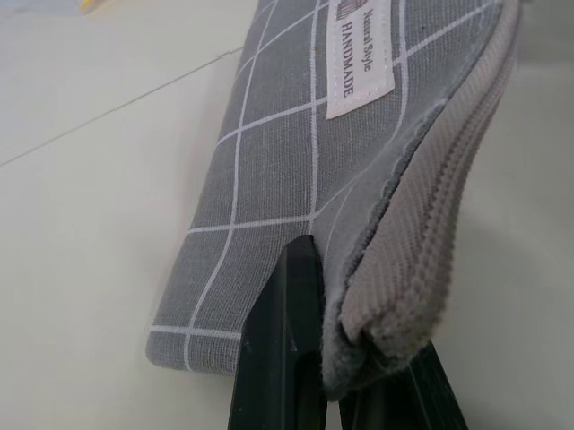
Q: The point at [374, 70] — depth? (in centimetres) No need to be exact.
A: 10 centimetres
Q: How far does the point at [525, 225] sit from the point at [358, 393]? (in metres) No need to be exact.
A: 0.10 metres
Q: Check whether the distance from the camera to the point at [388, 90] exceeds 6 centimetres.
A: yes
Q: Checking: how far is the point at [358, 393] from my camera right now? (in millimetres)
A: 62 millimetres
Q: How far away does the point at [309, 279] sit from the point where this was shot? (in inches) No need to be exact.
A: 3 inches
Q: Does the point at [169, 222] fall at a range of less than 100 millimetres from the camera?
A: no
